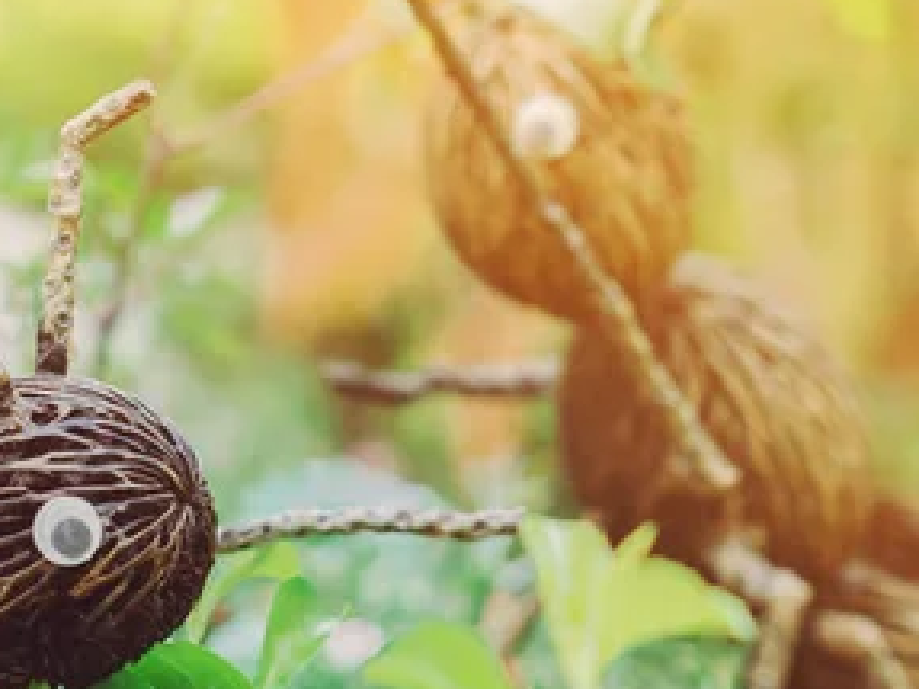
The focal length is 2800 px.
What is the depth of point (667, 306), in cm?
73.8
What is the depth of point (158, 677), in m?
0.55
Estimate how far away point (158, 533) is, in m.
0.53
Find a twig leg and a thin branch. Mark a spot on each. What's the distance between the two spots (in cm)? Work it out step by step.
Twig leg: pixel (369, 523), depth ≈ 55.9 cm
Thin branch: pixel (571, 241), depth ≈ 67.4 cm
Difference across the image ≈ 8.0 cm
Depth difference = 67.4 - 55.9 = 11.5 cm
Distance = √(difference across the image² + depth difference²) = √(8.0² + 11.5²) = 14.0 cm
